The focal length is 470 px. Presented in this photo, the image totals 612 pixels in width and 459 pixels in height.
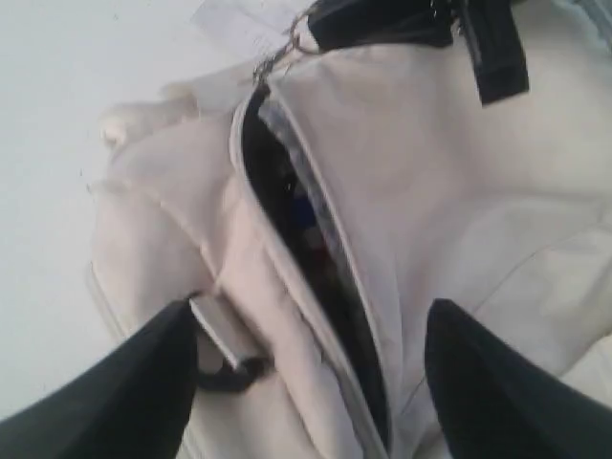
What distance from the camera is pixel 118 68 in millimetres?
454

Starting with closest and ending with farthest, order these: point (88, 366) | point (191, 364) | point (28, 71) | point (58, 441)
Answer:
point (58, 441) < point (191, 364) < point (88, 366) < point (28, 71)

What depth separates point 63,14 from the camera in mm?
468

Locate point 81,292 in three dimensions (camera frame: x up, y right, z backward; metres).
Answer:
(-0.063, -0.169, -0.360)

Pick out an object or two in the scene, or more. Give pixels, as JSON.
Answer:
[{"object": "black D-ring", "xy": [230, 376]}, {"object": "key tags", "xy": [304, 213]}, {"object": "slit", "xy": [316, 277]}]

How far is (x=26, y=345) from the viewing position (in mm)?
336

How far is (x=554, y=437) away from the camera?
0.063 m

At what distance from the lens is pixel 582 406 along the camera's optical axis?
0.072 metres

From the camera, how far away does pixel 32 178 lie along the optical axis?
15.38 inches

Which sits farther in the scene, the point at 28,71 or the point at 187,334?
the point at 28,71

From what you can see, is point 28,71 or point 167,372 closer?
point 167,372

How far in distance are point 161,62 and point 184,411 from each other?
16.63 inches

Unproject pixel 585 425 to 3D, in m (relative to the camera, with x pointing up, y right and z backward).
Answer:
(-0.030, 0.039, -0.066)

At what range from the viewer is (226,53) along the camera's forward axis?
19.48 inches

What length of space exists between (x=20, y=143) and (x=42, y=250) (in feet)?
0.328

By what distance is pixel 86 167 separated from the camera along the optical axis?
40.5cm

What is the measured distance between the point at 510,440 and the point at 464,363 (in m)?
0.020

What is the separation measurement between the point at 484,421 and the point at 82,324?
33.2cm
